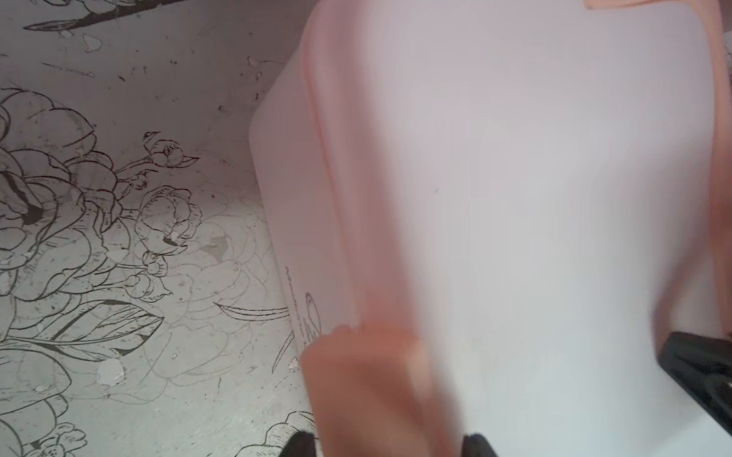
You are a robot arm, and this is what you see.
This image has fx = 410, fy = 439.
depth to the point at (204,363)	218 mm.
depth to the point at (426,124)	91 mm.
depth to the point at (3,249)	185 mm.
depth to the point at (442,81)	92 mm.
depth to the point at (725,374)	111 mm.
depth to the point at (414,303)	94 mm.
